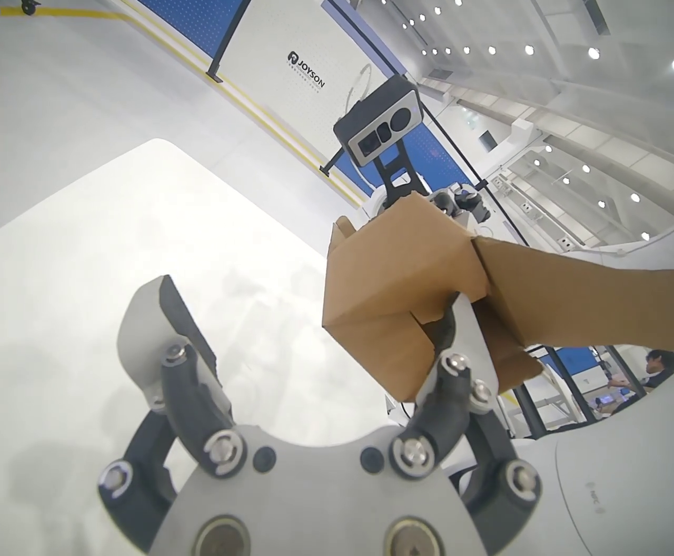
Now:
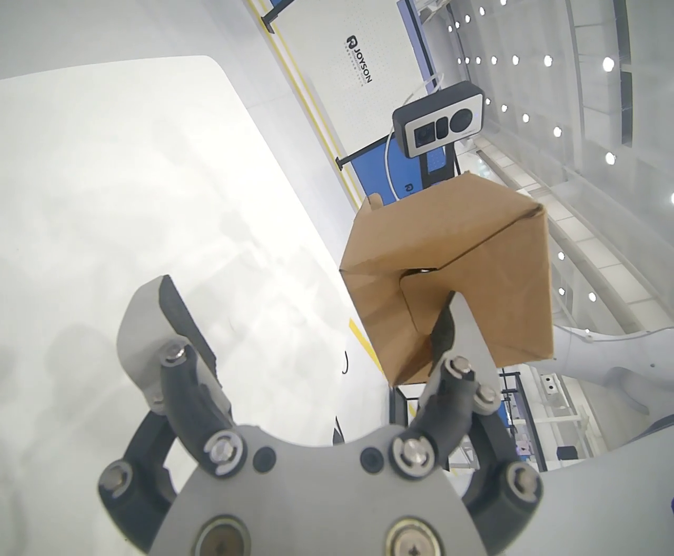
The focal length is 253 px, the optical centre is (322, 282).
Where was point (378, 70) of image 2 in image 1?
[327, 72]
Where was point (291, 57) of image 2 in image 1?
[247, 95]
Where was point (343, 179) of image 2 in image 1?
[334, 184]
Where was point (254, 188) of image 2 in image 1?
[239, 235]
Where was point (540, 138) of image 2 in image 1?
[515, 63]
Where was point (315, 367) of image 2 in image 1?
[352, 377]
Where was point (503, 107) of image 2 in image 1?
[465, 49]
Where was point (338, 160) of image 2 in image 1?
[322, 168]
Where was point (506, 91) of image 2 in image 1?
[462, 34]
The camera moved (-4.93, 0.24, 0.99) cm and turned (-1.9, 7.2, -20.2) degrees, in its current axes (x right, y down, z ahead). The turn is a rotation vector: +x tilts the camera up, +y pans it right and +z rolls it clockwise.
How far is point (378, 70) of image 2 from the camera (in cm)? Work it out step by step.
Same point in image 1: (327, 72)
Lens distortion: too large to triangulate
Depth: about 223.2 cm
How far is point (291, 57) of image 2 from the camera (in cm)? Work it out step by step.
Same point in image 1: (247, 95)
Lens distortion: too large to triangulate
Depth: about 233.2 cm
